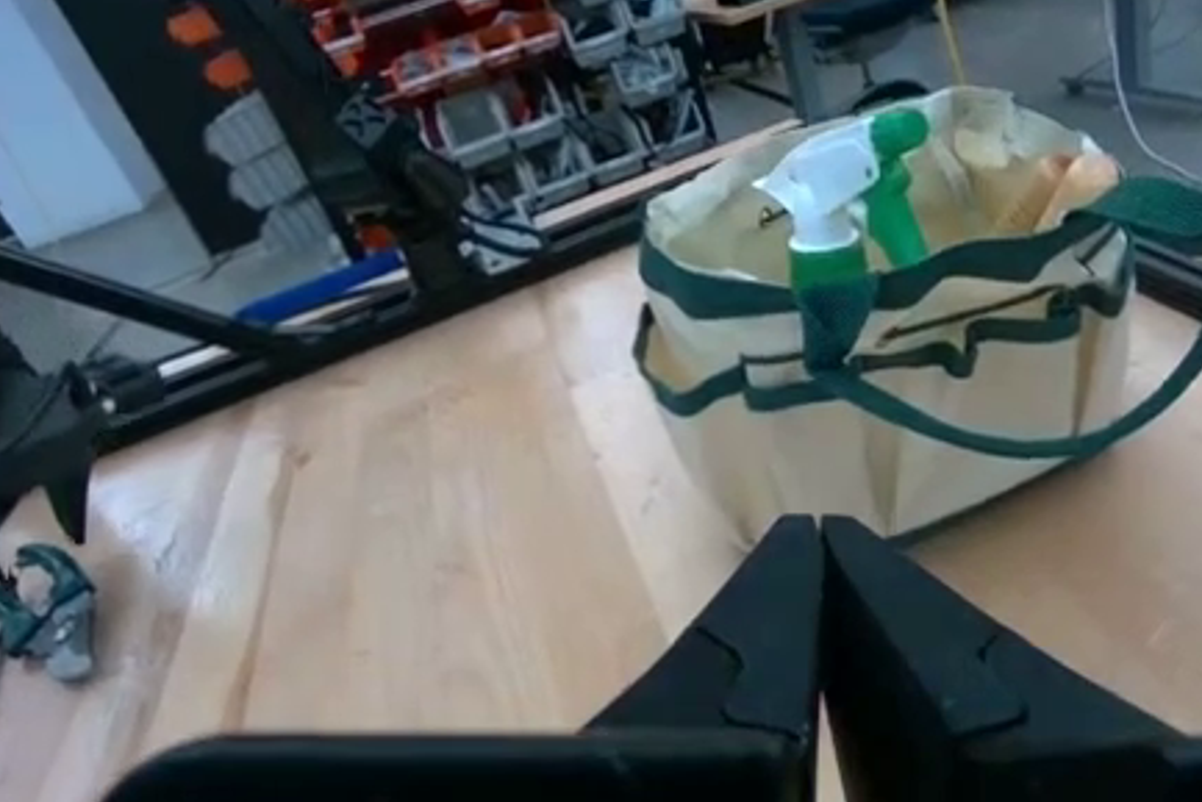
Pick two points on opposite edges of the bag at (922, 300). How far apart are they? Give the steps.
True span ≈ 18.1 cm
Opposite edges: (665, 418), (1175, 186)
Apparent span = √((1175 − 665)² + (418 − 186)²) = 560 px
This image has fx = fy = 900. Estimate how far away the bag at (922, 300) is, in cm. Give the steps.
Distance = focal length × true span / apparent span = 900 × 18.1 / 560 = 29.1 cm
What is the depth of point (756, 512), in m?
0.35
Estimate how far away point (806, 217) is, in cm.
34.9
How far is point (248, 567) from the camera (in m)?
0.51
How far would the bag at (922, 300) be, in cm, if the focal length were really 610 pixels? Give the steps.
Distance = focal length × true span / apparent span = 610 × 18.1 / 560 = 19.7 cm
